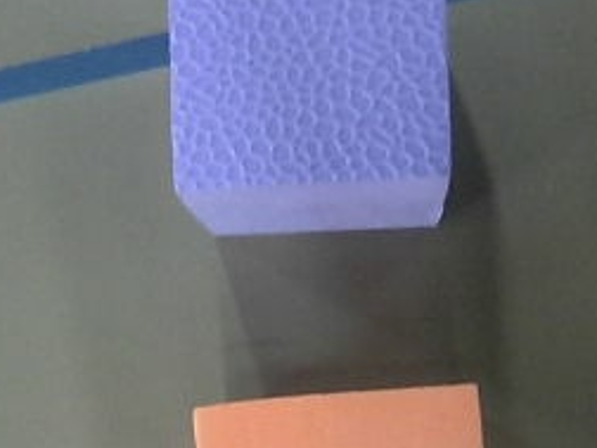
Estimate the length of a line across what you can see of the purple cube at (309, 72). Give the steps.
Physical span ~ 5.8 cm
Opposite edges: (172, 77), (447, 68)
Apparent span = sqrt((447 - 172)**2 + (77 - 68)**2) = 275 px
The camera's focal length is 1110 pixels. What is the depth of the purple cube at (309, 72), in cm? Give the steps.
Distance = focal length * physical span / apparent span = 1110 * 5.8 / 275 = 23.4 cm
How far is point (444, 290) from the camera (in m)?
0.289
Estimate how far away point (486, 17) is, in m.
0.295
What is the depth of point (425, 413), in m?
0.222
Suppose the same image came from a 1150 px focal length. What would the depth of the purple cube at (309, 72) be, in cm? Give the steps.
Distance = focal length * physical span / apparent span = 1150 * 5.8 / 275 = 24.3 cm
